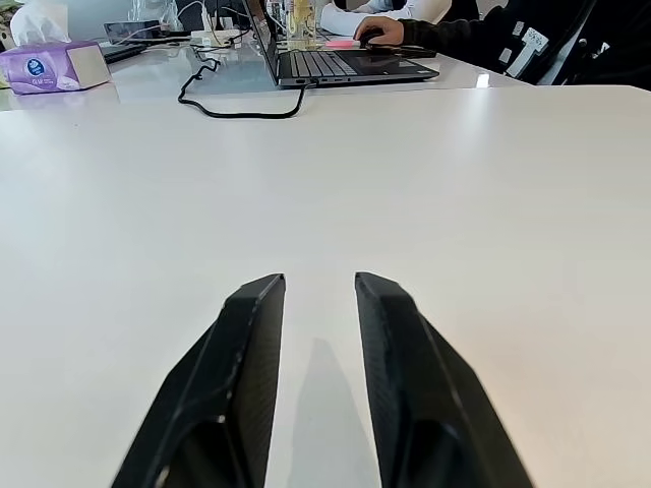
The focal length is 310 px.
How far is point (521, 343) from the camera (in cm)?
12.7
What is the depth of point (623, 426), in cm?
10.1
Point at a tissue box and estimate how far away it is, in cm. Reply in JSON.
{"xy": [57, 66], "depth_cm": 47.8}
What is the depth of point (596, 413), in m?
0.104
